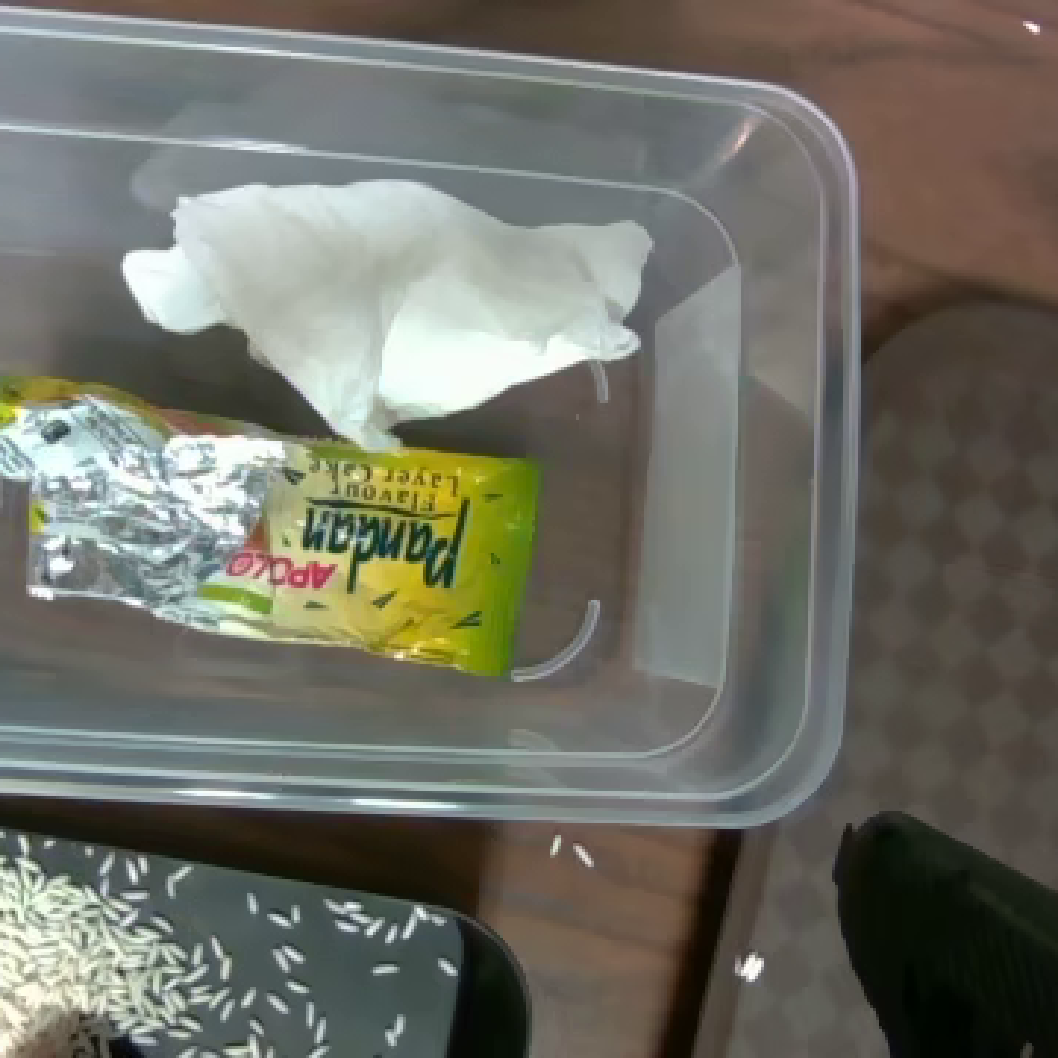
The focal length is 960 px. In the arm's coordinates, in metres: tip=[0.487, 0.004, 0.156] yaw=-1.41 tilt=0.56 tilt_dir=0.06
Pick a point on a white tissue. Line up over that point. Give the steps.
White tissue: at (407, 304)
Where the gripper would land: (361, 772)
Gap right in the image ≈ 0.009 m
Gap up in the image ≈ 0.095 m
Image right, in the arm's axes = (cos(yaw), sin(yaw)) = (cos(-1.41), sin(-1.41)) = (0.160, -0.987)
Image up, in the arm's axes = (-sin(yaw), cos(yaw)) = (0.987, 0.160)
Move = gap right * image right + gap up * image up = 0.009 * (0.160, -0.987) + 0.095 * (0.987, 0.160) = (0.095, 0.006) m
Target = tip + move = (0.487, 0.004) + (0.095, 0.006) = (0.582, 0.010) m
Distance to move = sqrt(0.095^2 + 0.006^2) = 0.095 m
Lined up before moving (within 0.02 m)? 0.095 >= 0.02, so no
